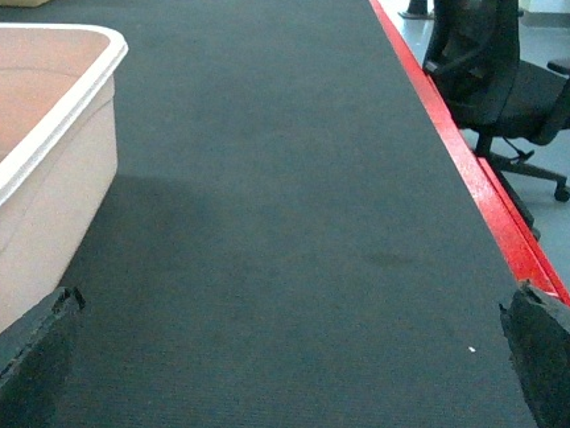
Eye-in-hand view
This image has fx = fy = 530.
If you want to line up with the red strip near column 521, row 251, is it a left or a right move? right
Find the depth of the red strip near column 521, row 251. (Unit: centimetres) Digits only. 45.9
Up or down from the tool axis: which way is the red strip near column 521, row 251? down
